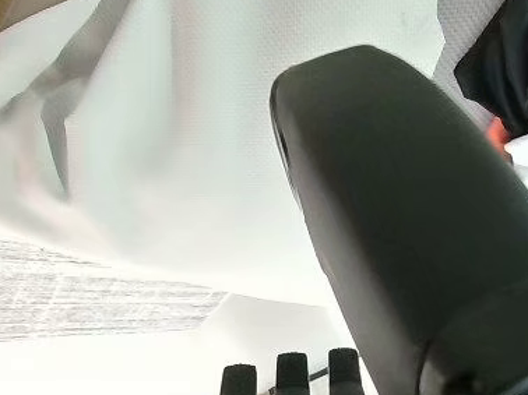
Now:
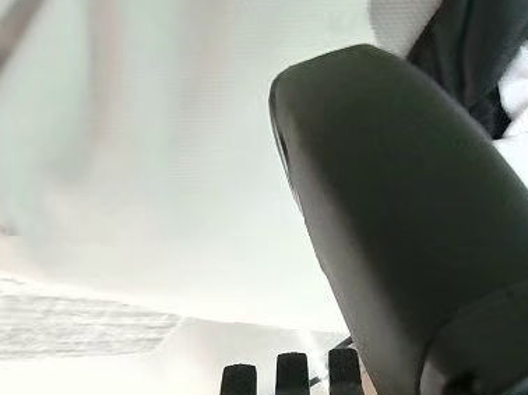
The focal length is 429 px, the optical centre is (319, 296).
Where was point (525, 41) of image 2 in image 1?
out of view
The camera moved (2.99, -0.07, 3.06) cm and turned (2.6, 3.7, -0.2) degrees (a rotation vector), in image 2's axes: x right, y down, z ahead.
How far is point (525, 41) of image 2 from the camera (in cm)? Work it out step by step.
In image 1: out of view, so can't triangulate
Estimated depth ≈ 25.7 cm
